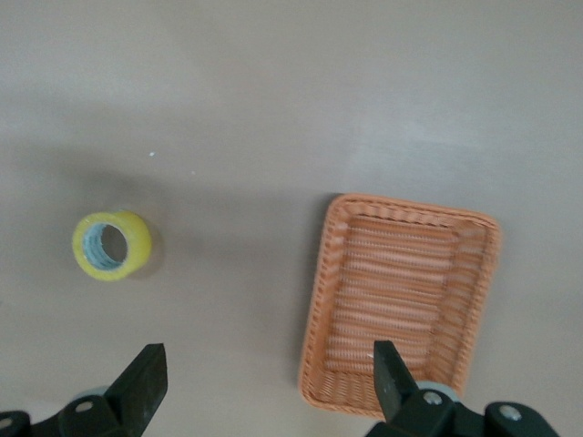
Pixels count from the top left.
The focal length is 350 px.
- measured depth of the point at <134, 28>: 0.526 m.
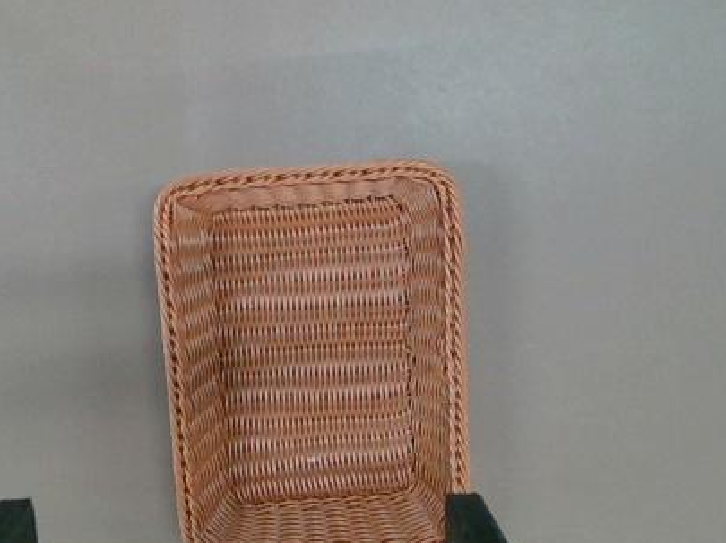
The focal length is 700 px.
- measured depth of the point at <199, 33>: 0.562 m.
